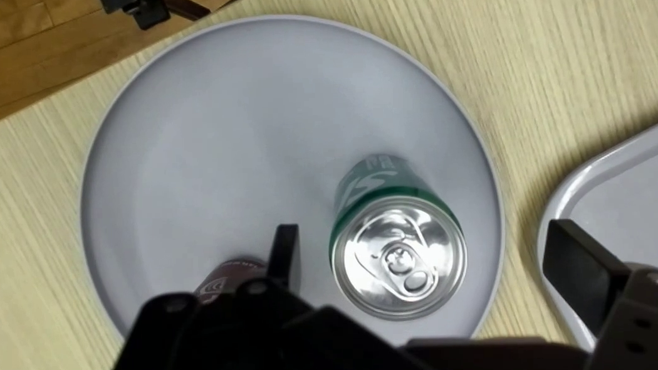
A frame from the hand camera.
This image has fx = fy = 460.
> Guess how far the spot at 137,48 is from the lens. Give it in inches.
41
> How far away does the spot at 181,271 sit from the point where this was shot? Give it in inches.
12
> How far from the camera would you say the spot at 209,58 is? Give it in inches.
11
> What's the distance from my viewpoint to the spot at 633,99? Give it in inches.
10
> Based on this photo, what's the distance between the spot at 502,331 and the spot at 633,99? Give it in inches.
6
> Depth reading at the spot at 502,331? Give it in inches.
12
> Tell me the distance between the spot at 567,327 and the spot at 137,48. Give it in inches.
40
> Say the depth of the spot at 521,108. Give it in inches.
11
